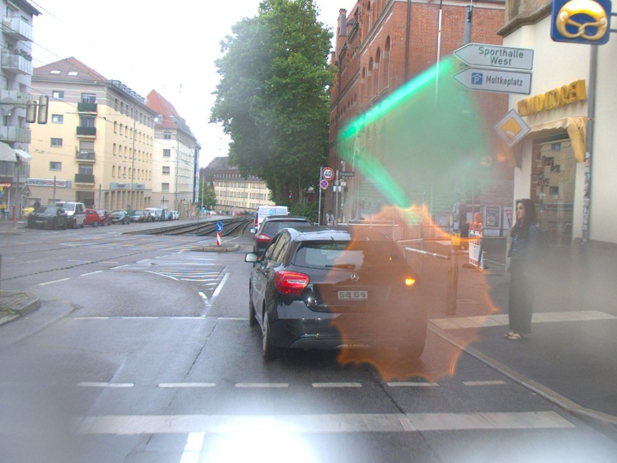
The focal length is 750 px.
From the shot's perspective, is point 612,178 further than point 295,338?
Yes

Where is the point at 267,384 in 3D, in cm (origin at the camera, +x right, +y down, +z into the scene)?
(-40, 143, 748)

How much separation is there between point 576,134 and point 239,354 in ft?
23.0

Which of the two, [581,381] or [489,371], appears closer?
[581,381]

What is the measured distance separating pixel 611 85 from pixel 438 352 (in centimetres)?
583

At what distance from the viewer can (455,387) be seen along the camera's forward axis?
7.17 m

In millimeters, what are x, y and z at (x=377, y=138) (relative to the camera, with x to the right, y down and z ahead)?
(3900, -4943, 41904)

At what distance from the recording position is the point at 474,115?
124 feet

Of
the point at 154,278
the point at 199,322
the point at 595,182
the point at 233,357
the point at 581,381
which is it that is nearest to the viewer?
the point at 581,381

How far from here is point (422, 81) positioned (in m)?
37.5

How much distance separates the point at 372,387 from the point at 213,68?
6970cm

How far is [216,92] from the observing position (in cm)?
7138

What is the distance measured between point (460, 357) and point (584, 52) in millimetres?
6720

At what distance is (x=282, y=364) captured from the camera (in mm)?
7678

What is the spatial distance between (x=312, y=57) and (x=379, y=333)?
191 feet

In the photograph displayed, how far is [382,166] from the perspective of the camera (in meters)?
40.9

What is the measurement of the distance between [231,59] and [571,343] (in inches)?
2265

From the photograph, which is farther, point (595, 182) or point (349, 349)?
point (595, 182)

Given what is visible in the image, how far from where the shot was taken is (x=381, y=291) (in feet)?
24.8

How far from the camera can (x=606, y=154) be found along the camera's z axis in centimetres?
1173

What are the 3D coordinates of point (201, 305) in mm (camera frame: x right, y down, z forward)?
(-1808, 1198, 12952)

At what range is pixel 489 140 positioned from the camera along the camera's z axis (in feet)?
124

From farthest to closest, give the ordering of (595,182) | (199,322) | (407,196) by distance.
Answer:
1. (407,196)
2. (595,182)
3. (199,322)
